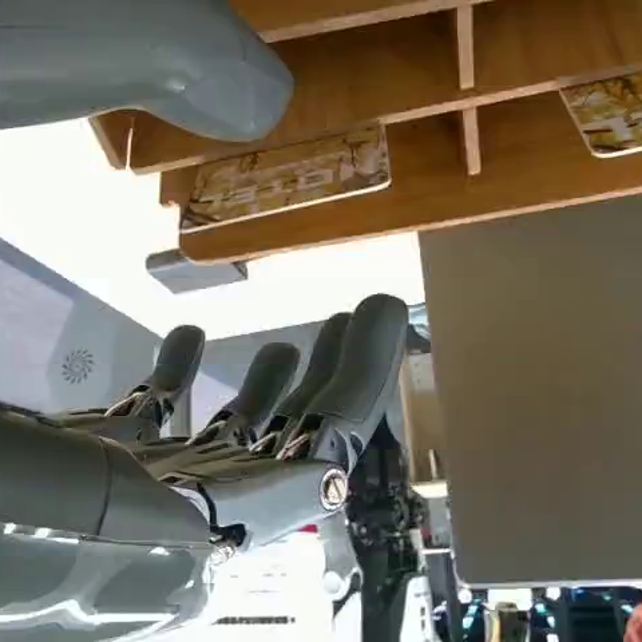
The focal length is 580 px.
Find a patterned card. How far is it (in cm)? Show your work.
Position in the image: (269, 181)
Endpoints: (190, 200), (389, 155)
Apparent size = sqrt((389 - 190)**2 + (200 - 155)**2) = 204 px
Actual size ~ 5.2 cm
Distance from the camera = focal length * actual size / apparent size = 580 * 5.2 / 204 = 14.8 cm
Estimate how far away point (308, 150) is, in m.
0.155
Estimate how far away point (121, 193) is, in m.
0.378
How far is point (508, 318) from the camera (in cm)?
29.1
